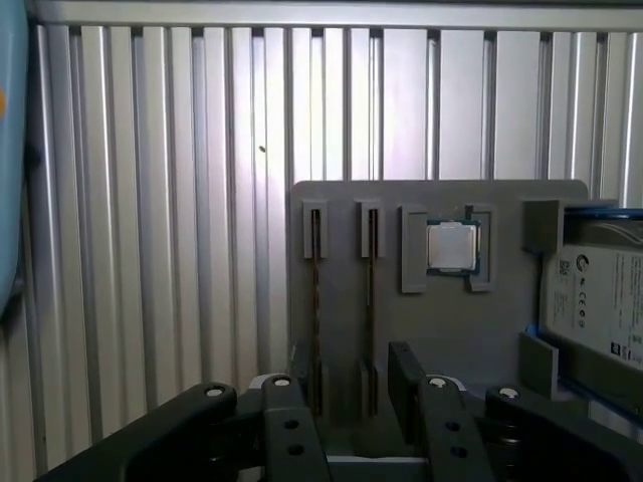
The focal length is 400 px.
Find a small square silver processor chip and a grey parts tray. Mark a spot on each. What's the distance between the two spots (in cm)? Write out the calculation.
Small square silver processor chip: at (452, 240), depth ≈ 26.2 cm
Grey parts tray: at (460, 323), depth ≈ 27.5 cm
Gap across the image ≈ 5.9 cm
Depth gap = 27.5 − 26.2 = 1.3 cm
Straight-line distance = √(gap across the image² + depth gap²) = √(5.9² + 1.3²) = 6.0 cm
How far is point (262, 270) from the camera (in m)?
0.276
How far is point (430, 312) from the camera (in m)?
0.274
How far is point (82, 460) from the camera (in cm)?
7.7
